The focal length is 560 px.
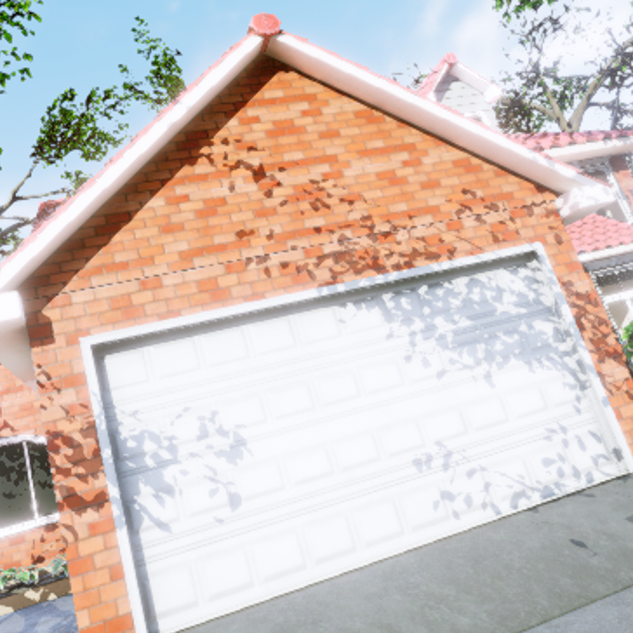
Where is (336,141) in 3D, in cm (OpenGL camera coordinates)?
(19, 198, -627)

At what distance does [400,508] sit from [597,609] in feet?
5.64

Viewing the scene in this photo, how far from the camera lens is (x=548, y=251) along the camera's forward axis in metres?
6.83

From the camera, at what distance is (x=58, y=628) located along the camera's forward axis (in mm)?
6753

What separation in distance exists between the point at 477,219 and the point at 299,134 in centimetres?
222

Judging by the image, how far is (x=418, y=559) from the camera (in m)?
5.20

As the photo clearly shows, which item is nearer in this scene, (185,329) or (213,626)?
(213,626)

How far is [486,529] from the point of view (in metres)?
5.58

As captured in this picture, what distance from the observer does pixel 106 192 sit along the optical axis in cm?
503

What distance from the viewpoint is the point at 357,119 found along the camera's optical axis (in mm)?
6439

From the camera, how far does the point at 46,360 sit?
4671mm

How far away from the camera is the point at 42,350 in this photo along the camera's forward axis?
15.3 feet

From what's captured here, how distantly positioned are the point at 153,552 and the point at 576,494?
4.11 metres

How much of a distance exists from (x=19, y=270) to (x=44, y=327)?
22.3 inches

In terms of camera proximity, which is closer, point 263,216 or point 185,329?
point 185,329

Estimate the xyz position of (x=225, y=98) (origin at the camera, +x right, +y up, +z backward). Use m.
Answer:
(-1.02, 2.42, -5.93)

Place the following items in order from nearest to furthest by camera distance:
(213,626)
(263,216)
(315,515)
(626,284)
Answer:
(213,626)
(315,515)
(263,216)
(626,284)

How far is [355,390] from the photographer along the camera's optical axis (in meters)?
5.72

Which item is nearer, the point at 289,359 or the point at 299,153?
the point at 289,359

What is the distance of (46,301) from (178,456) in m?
1.86

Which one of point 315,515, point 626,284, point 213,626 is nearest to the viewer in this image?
point 213,626

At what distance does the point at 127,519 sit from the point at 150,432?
748 mm

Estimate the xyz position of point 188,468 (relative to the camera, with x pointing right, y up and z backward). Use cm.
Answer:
(-118, -136, -499)
